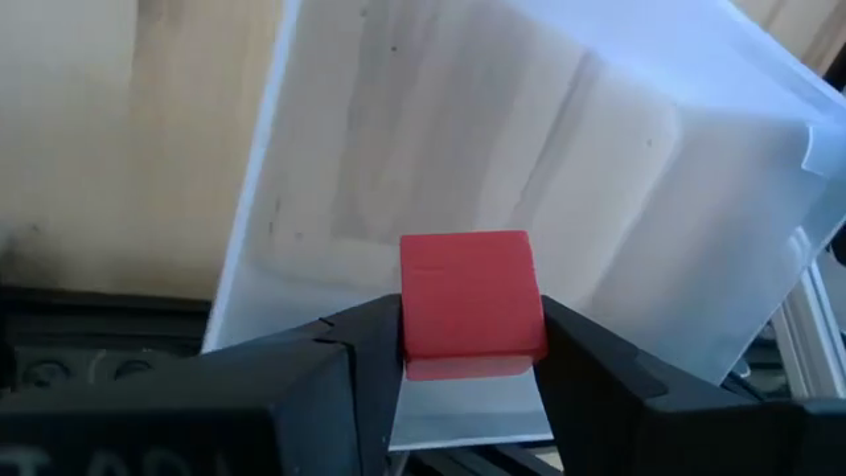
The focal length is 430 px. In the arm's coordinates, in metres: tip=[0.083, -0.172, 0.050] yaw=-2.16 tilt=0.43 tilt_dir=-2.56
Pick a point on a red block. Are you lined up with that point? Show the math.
Red block: at (469, 298)
Where the gripper would land: (466, 317)
Error right in the image ≈ -0.006 m
Error up in the image ≈ 0.014 m
Image right, in the arm's axes = (cos(yaw), sin(yaw)) = (cos(-2.16), sin(-2.16)) = (-0.556, -0.831)
Image up, in the arm's axes = (-sin(yaw), cos(yaw)) = (0.831, -0.556)
Move = error right × image right + error up × image up = -0.006 × (-0.556, -0.831) + 0.014 × (0.831, -0.556) = (0.015, -0.003) m
Goal = tip + move = (0.083, -0.172) + (0.015, -0.003) = (0.098, -0.175) m
Distance to move = √(0.015² + (-0.003)²) = 0.015 m
Lined up (within 0.02 m)? 0.015 < 0.02, so yes
